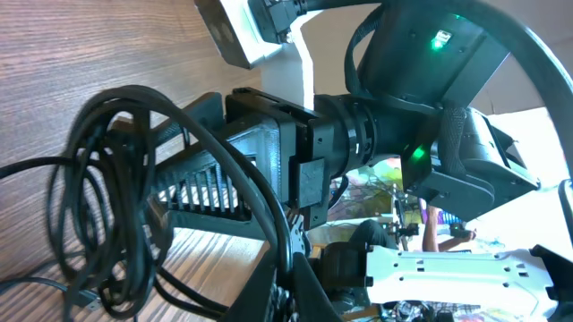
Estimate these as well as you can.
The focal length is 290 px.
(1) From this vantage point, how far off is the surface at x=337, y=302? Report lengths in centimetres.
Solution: Roughly 38.5 centimetres from the viewpoint.
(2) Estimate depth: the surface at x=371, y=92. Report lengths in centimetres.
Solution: 18.4 centimetres, roughly.
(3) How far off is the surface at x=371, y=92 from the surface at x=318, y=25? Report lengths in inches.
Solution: I get 26.4 inches.
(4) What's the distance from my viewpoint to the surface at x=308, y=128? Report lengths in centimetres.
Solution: I'd say 14.4 centimetres.
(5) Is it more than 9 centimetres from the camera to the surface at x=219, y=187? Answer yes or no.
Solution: Yes
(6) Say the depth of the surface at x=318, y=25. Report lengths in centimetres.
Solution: Around 77.2 centimetres.
